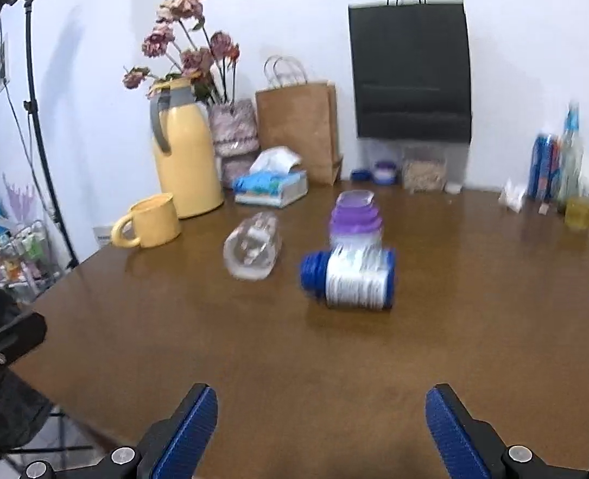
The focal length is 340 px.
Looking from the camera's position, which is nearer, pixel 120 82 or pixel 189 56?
pixel 189 56

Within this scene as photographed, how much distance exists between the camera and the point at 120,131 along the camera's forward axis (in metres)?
1.109

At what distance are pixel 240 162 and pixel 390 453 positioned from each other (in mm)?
800

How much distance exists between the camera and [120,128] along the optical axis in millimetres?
1107

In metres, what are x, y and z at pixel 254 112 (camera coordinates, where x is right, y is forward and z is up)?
(-0.112, 0.870, 0.351)

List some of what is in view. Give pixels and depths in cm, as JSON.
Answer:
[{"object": "cup", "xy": [252, 253], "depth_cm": 42.7}, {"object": "purple jar", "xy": [355, 227], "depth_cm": 37.5}]

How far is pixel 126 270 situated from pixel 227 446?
40.6cm

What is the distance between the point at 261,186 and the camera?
70.6cm

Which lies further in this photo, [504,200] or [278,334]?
[504,200]

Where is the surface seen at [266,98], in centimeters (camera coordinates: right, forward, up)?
(-8.0, 83.7, 38.1)

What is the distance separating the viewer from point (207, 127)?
716 mm

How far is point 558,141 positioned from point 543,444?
75.3 centimetres

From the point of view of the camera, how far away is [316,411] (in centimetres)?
24.0

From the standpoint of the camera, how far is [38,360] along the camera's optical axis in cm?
33.0

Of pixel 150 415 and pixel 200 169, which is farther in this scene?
pixel 200 169

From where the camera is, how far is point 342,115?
0.832m

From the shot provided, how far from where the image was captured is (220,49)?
0.676 metres

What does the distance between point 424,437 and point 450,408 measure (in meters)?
0.158
